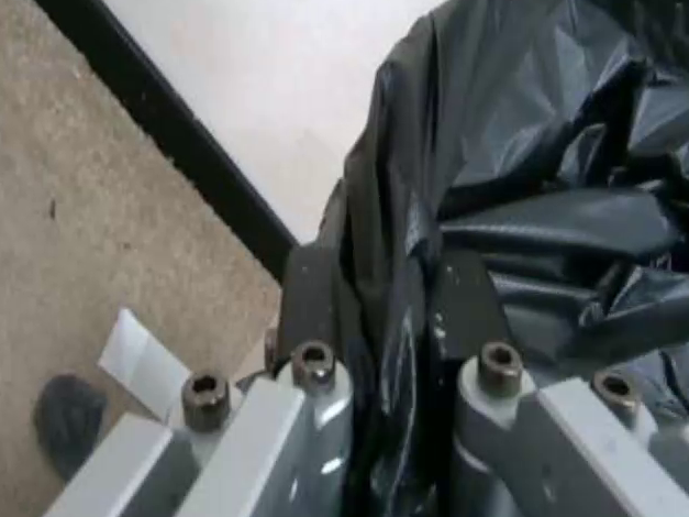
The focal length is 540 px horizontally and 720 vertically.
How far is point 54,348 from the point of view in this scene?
1.380ft

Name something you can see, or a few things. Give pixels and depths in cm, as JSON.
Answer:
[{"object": "crinkled trash bag", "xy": [571, 207], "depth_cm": 14.3}]

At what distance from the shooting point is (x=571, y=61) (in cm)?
15.0

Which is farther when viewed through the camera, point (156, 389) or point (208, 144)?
point (208, 144)

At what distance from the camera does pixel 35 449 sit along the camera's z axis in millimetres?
384

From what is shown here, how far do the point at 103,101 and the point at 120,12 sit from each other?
70 mm

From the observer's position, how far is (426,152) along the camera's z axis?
0.410 ft

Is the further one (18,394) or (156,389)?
(156,389)

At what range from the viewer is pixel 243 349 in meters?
0.59

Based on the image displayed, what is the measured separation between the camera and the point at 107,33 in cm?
53.4

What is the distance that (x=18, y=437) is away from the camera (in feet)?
1.24

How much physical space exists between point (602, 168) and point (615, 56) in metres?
0.03

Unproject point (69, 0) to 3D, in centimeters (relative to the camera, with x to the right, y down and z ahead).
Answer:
(-27.4, -19.2, 52.0)

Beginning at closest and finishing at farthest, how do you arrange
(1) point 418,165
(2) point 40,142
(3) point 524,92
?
(1) point 418,165 → (3) point 524,92 → (2) point 40,142

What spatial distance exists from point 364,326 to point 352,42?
434 mm

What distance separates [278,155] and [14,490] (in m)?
0.34

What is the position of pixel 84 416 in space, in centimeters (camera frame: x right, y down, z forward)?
(-20.7, 9.4, 42.0)

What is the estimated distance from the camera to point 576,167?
0.15 metres
